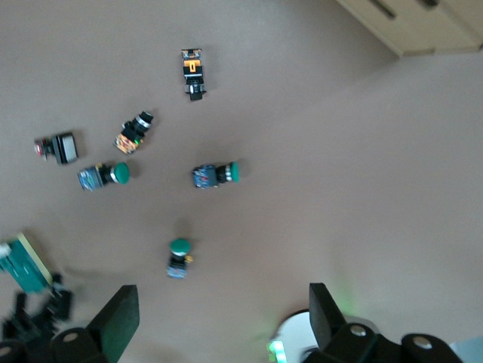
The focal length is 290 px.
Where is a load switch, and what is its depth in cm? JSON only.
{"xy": [26, 265], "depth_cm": 56.4}
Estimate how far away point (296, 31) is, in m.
0.464
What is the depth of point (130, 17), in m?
0.447
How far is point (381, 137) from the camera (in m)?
0.534
